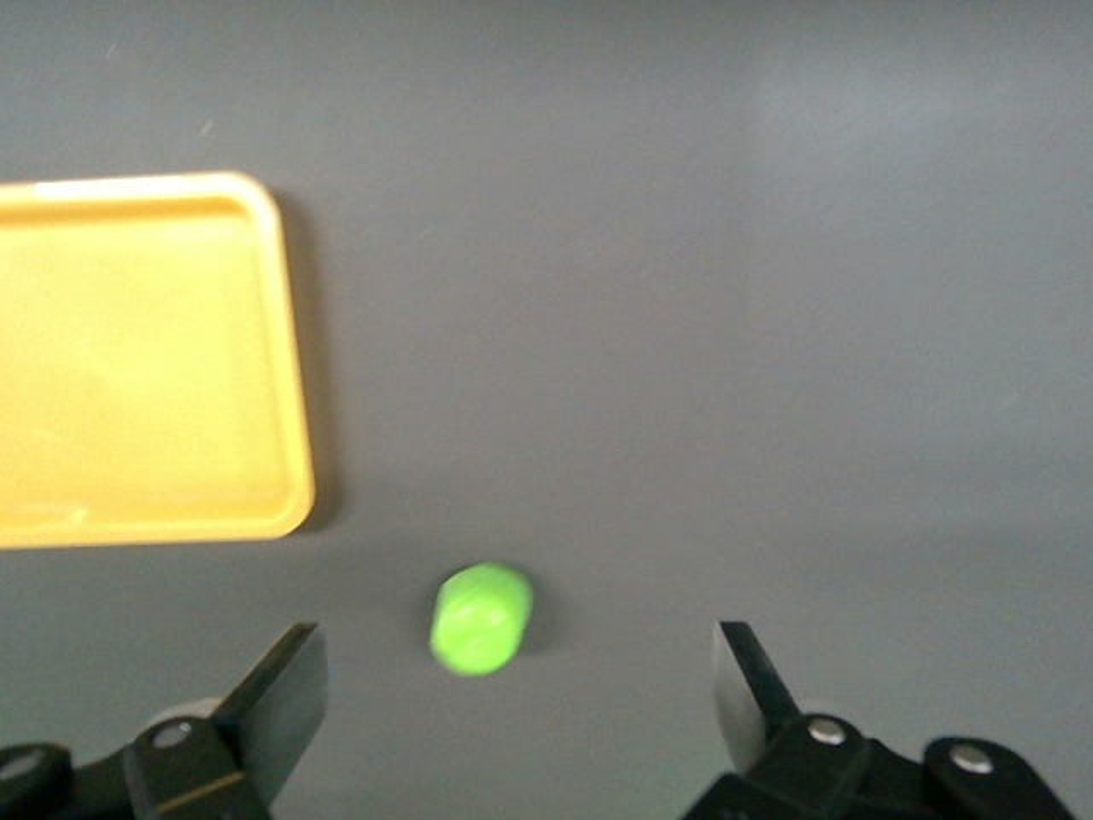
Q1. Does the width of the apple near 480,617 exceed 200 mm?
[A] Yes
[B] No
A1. B

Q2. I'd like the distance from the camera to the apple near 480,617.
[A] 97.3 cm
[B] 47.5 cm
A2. B

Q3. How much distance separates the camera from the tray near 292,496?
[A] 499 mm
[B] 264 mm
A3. A

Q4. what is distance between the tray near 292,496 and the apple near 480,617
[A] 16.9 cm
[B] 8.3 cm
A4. A

